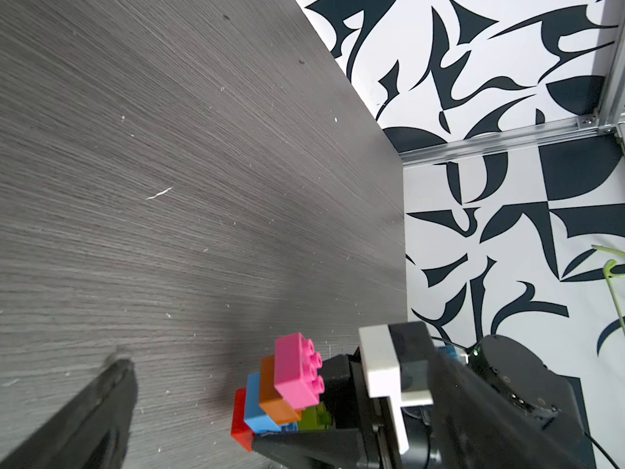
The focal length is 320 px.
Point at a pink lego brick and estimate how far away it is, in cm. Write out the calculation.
Pixel: (297, 361)
Endpoints: (274, 373), (317, 369)
Span in the image = √((317 - 274)² + (373 - 369)²) = 43 px
Real span ≈ 2.9 cm
Depth = focal length · real span / span in the image = 320 · 2.9 / 43 = 21.6 cm
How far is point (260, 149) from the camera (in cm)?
36.1
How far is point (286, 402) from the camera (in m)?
0.21
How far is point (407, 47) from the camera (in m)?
0.59
